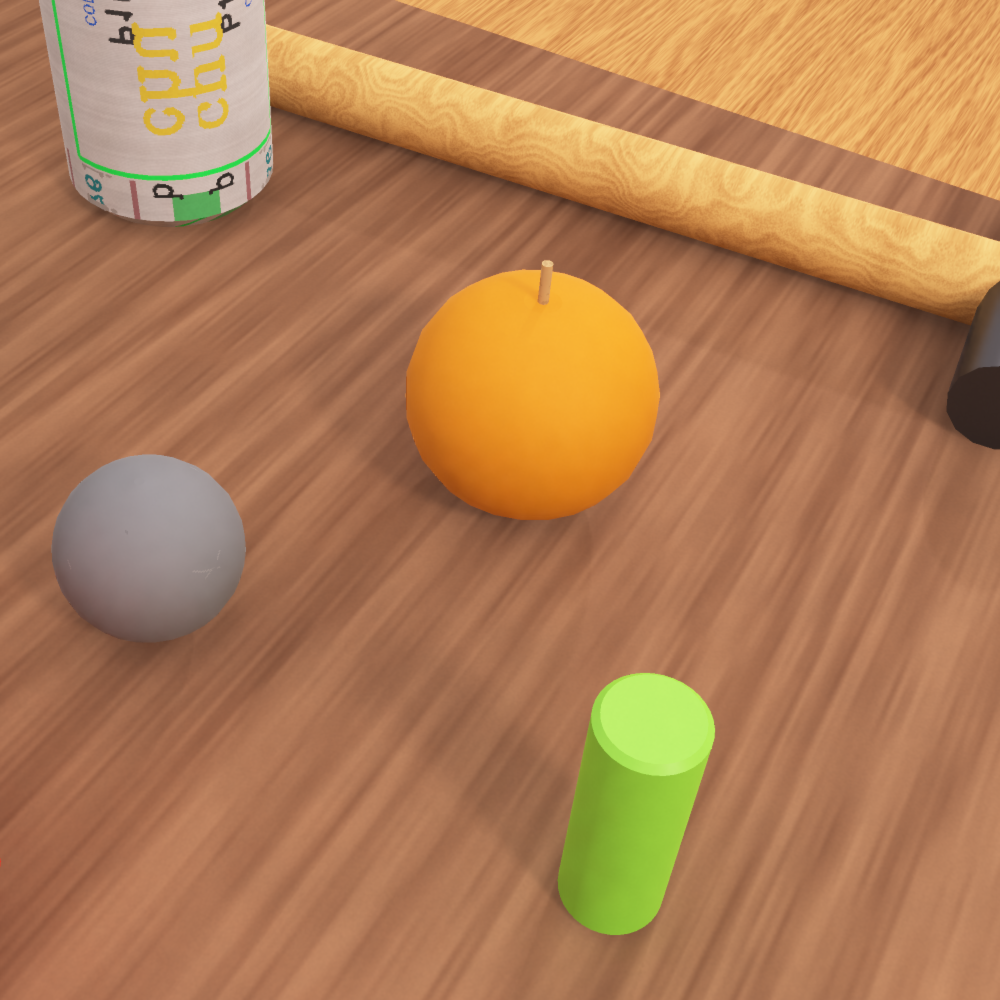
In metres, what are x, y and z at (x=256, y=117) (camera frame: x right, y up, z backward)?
(-0.071, 0.111, -0.391)

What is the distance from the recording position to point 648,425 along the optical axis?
0.306m

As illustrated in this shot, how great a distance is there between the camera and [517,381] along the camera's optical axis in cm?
28.9

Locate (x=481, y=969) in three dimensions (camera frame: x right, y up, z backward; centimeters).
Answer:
(-0.3, -8.6, -24.6)

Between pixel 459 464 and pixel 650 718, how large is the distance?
97 mm

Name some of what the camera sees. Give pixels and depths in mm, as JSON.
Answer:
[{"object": "cylinder", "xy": [633, 800], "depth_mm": 219}]

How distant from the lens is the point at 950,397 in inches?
13.93

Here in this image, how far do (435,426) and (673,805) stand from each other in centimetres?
11.1

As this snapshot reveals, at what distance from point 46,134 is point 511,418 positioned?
0.755ft

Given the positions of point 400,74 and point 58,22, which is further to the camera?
point 400,74

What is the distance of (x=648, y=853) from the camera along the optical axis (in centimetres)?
23.1

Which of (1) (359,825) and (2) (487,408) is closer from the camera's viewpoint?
(1) (359,825)

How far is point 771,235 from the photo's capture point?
395 millimetres

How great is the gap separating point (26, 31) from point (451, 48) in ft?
0.499

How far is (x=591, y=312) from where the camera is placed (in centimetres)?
29.9

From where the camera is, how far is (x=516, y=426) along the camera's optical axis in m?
0.290

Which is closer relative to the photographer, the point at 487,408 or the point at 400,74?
the point at 487,408

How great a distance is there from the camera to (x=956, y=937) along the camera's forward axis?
25.7cm
